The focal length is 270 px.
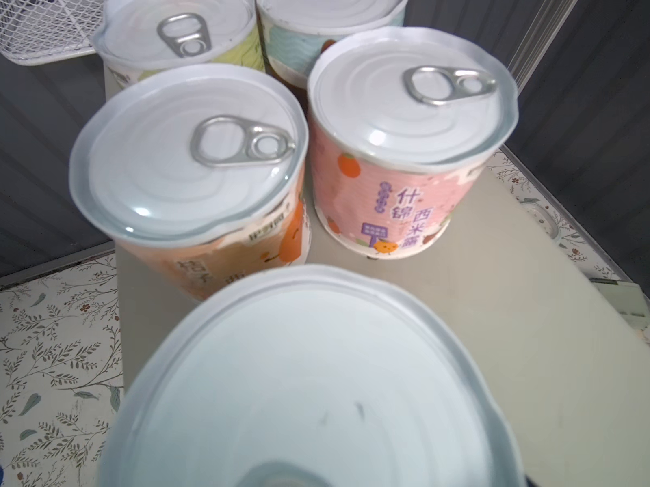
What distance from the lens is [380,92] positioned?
103 mm

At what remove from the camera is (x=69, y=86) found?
34.0 centimetres

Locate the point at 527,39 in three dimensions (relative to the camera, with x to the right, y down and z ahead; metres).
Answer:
(0.416, -0.393, 0.575)

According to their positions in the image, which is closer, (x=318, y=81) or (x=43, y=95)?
(x=318, y=81)

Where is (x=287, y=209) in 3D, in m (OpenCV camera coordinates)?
(-0.012, -0.010, 0.089)

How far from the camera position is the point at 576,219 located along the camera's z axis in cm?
62.0

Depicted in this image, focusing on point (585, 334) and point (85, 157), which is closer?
point (85, 157)

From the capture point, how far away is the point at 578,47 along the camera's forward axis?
52.1cm

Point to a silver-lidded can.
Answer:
(307,380)

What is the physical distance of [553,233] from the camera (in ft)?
1.688

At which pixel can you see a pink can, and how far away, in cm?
(413, 139), 9.2 cm

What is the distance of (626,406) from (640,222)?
0.618 metres

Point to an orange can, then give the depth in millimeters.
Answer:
(188,169), 86 millimeters

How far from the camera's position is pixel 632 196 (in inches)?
20.24

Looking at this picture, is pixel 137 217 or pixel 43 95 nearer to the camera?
pixel 137 217

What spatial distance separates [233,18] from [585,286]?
0.204 metres

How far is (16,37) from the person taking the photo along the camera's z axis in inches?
7.97

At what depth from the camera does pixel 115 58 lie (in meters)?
0.112

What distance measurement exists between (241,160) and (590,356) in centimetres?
15.8
